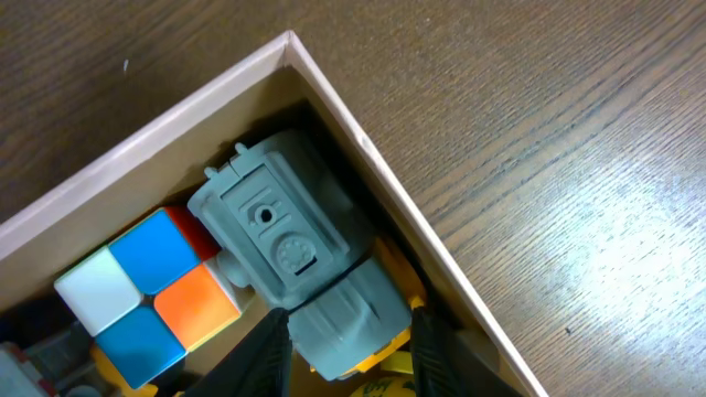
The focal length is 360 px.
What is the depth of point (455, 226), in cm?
18.9
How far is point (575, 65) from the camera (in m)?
0.19
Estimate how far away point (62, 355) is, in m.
0.13
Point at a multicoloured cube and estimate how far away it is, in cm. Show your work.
Location: (152, 264)
Endpoints: (116, 238), (195, 347)
Size in pixels = √((195 − 116)² + (347 − 238)²) = 135 px
True size ≈ 5.0 cm
Distance from the camera = focal length × true size ÷ size in pixels = 360 × 5.0 ÷ 135 = 13.3 cm
